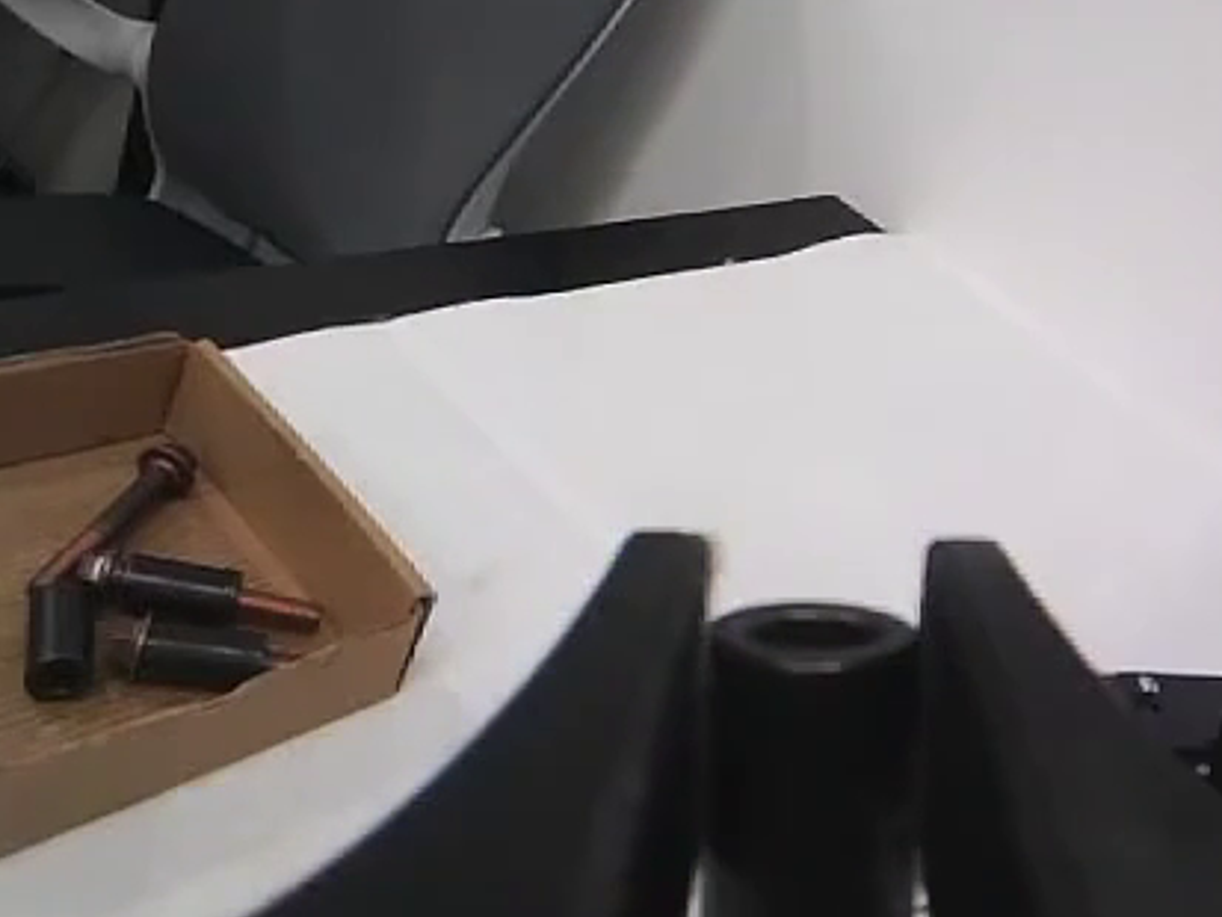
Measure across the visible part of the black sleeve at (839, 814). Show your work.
Actual size ~ 1.5 cm
Edge pixels: (708, 811), (915, 817)
Apparent size = sqrt((915 - 708)**2 + (817 - 811)**2) = 207 px
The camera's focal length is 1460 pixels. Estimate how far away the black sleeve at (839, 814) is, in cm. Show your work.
Distance from the camera = focal length * actual size / apparent size = 1460 * 1.5 / 207 = 10.6 cm
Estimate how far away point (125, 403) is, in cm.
53.1
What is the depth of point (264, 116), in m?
1.154
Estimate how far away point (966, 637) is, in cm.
9.7
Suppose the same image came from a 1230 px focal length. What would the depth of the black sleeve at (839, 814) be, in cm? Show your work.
Distance from the camera = focal length * actual size / apparent size = 1230 * 1.5 / 207 = 8.9 cm
